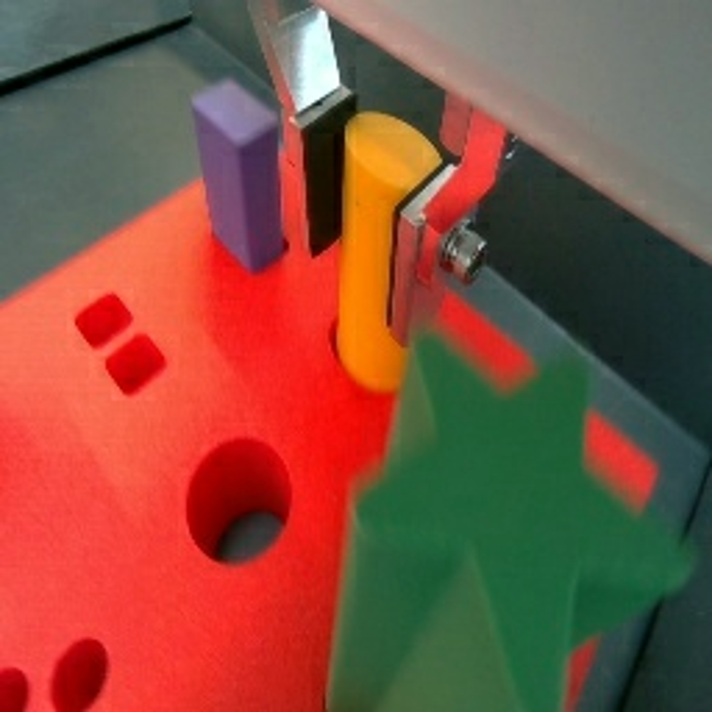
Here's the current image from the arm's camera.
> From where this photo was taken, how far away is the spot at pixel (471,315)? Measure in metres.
0.202 m
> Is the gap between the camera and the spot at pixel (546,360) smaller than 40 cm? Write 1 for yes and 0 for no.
1
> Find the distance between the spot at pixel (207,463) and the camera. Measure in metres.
0.160 m
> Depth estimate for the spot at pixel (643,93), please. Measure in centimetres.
5.6 cm
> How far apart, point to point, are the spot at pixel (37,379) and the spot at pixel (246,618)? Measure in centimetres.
10.9 cm
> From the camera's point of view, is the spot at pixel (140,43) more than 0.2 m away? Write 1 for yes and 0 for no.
1
